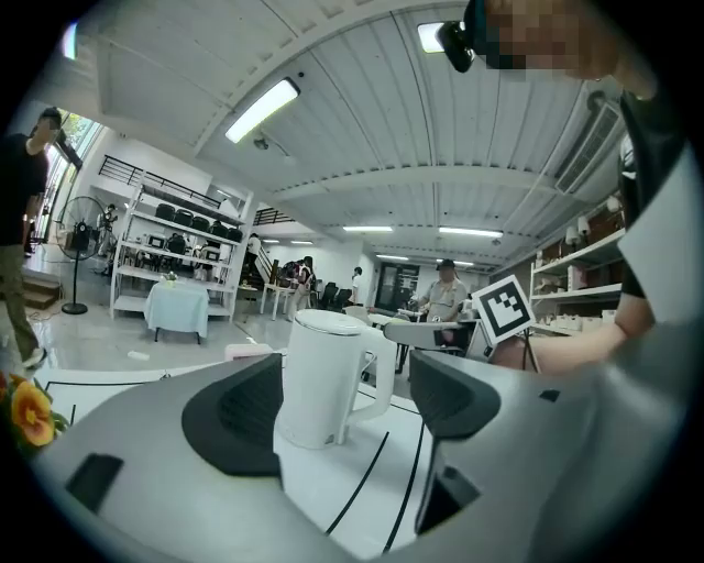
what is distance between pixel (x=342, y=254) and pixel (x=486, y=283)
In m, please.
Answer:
~4.55 m
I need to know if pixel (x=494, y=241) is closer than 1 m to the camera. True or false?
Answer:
False
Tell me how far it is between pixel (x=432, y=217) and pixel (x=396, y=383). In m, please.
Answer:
~3.17 m
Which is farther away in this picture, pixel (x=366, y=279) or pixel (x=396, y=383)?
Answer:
Pixel (x=366, y=279)
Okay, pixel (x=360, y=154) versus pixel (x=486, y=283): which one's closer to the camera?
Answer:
Pixel (x=360, y=154)
